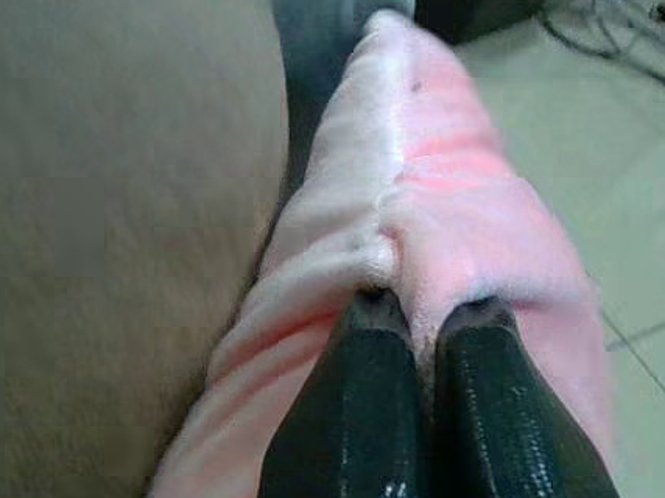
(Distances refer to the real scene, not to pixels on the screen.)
Distance of point <282, 369> relative to point <368, 47>?
21.1 cm

Find the distance between point <368, 47> and the camera.
29.4 cm

Can you tell how far point <304, 14> is from the camera?
34.8 cm

Identify the one closer to the camera: point <385, 238> or point <221, 72>.
point <385, 238>

Relative to the camera, is point <282, 369> farther off than point <477, 349>? (yes/no)
yes

Looking at this photo, what's the depth of point <273, 364>?
12.3 cm

how far away is point <477, 349> from point <304, 14>
31.0 cm

